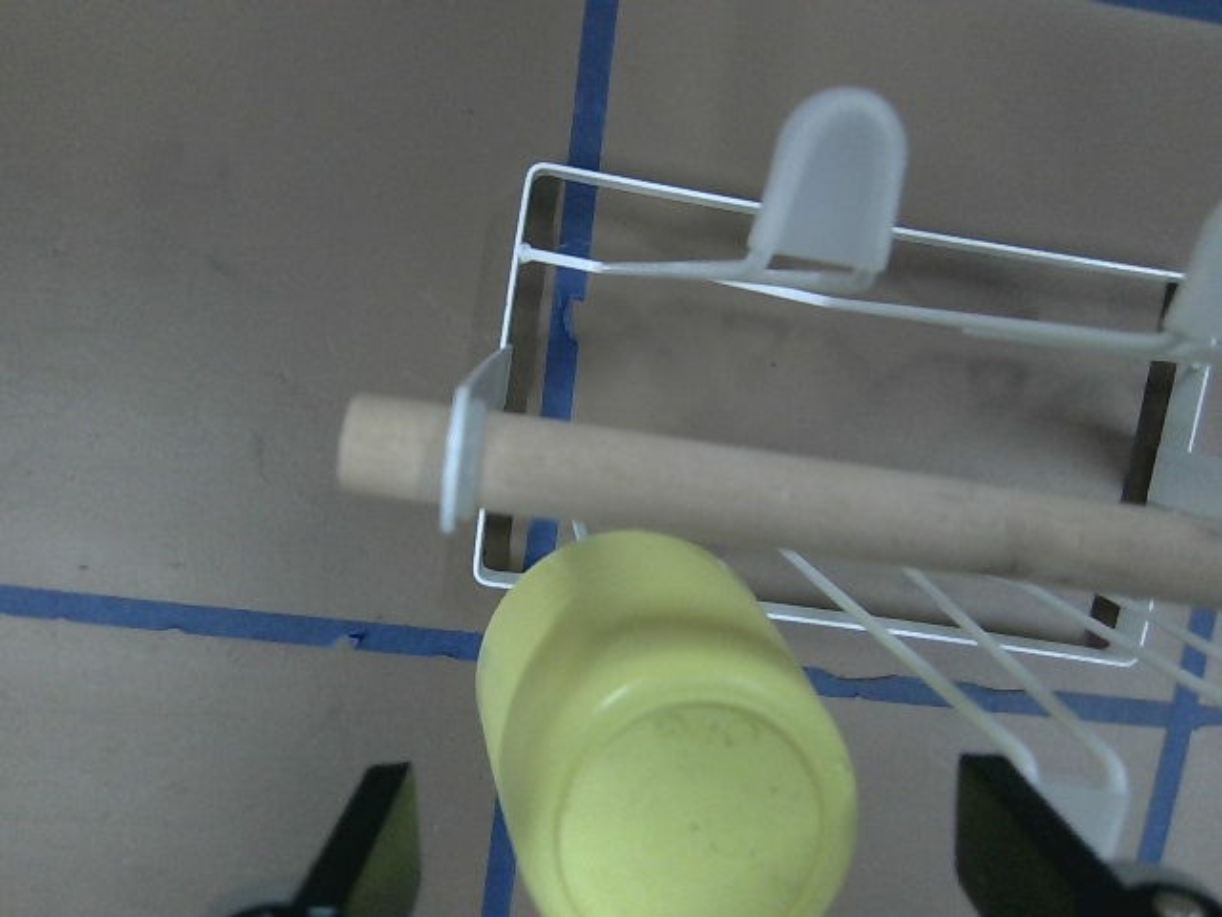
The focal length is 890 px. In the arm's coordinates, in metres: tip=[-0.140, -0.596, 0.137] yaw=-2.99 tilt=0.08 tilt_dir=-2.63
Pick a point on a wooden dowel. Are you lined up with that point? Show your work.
Wooden dowel: pixel (722, 495)
Going straight down, the gripper lands at: (680, 778)
Gap right in the image ≈ 0.000 m
Gap up in the image ≈ 0.056 m
Image right, in the arm's axes = (cos(yaw), sin(yaw)) = (cos(-2.99), sin(-2.99)) = (-0.989, -0.151)
Image up, in the arm's axes = (-sin(yaw), cos(yaw)) = (0.151, -0.989)
Move = gap right × image right + gap up × image up = 0.000 × (-0.989, -0.151) + 0.056 × (0.151, -0.989) = (0.008, -0.055) m
New position = tip + move = (-0.140, -0.596) + (0.008, -0.055) = (-0.132, -0.651) m
Distance to move = √(0.008² + (-0.055)²) = 0.056 m
Lined up (within 0.02 m)? 0.056 ≥ 0.02, so no
